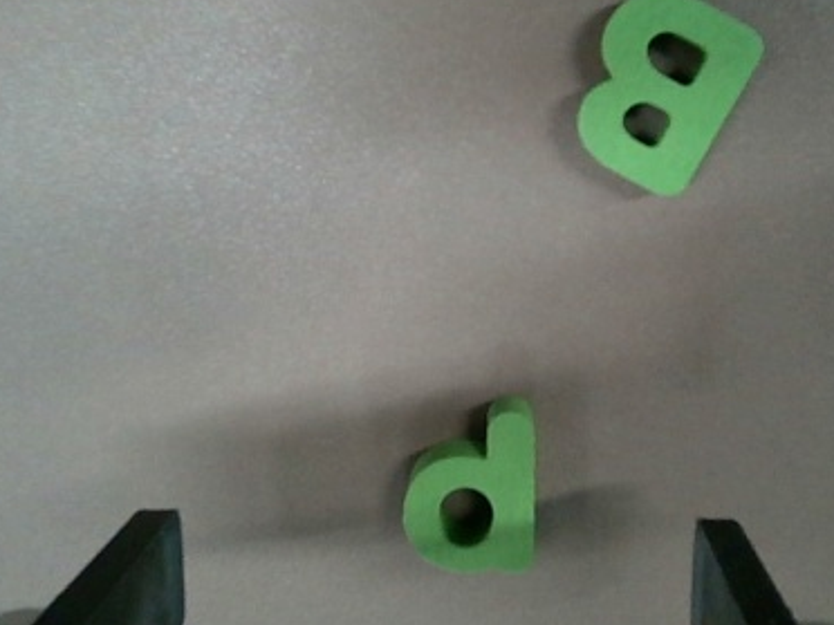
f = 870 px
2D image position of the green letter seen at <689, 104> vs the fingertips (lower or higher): higher
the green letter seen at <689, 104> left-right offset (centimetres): right 4.4
